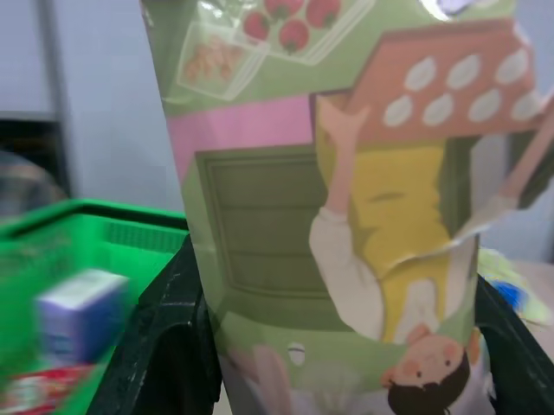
Please report the distance between the lens and the pink carton at (347,199).
1. 5.5 centimeters
2. 11.9 centimeters
Answer: 1
How far is the pink carton at (347,199) away from the spot at pixel (176,269)?
1. 1.3 centimeters
2. 3.9 centimeters
3. 2.2 centimeters
Answer: 2
Quick one: depth of the spot at pixel (176,269)?
1. 13.8 centimeters
2. 7.1 centimeters
Answer: 2
Let me know the depth of the spot at pixel (249,170).
1. 3.0 centimeters
2. 5.6 centimeters
Answer: 2
Let me know whether the spot at pixel (376,171) is farther from the camera than 3 centimeters.
1. No
2. Yes
Answer: 2
How far into the scene is the spot at pixel (242,278), counting from the camera?
1. 5.9 centimeters
2. 10.7 centimeters
3. 35.3 centimeters
4. 19.5 centimeters
Answer: 1
Compute the depth of the spot at pixel (504,31) in camera coordinates.
1. 4.7 centimeters
2. 8.8 centimeters
Answer: 1
